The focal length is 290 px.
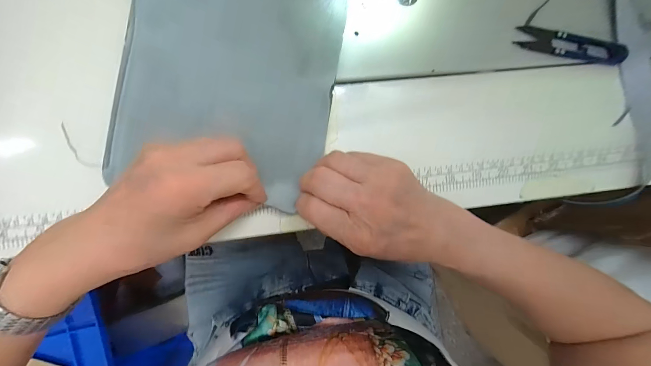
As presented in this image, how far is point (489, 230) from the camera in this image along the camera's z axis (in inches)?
9.10

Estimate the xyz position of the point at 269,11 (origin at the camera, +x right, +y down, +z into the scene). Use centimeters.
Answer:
(-4.4, -13.4, 22.3)

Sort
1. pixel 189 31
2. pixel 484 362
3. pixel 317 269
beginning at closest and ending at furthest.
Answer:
pixel 189 31, pixel 317 269, pixel 484 362

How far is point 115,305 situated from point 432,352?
2.958 feet

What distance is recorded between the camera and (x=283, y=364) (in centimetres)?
20.1

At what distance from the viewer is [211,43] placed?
22.2 centimetres

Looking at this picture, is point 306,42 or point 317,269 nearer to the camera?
point 306,42

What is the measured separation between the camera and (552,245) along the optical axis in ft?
1.58

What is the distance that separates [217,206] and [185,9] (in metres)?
0.15

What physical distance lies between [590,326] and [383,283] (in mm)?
209

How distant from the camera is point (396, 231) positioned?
0.20 meters

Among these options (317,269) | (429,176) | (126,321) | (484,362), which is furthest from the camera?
(484,362)

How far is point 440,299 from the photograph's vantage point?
111.0 centimetres

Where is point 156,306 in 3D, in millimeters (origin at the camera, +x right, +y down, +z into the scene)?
(-509, 373, 859)

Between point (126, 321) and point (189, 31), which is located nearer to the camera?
point (189, 31)

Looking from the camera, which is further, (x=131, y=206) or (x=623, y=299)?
(x=623, y=299)

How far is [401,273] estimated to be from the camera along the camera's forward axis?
43.9 cm

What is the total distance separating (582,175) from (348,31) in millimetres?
255

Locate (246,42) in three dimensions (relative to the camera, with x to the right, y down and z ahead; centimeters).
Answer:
(-6.1, -10.9, 22.2)

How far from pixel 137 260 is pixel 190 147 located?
0.247 ft

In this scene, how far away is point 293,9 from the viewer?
22.8 centimetres

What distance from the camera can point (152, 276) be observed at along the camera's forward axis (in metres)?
0.84

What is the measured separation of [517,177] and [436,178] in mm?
79
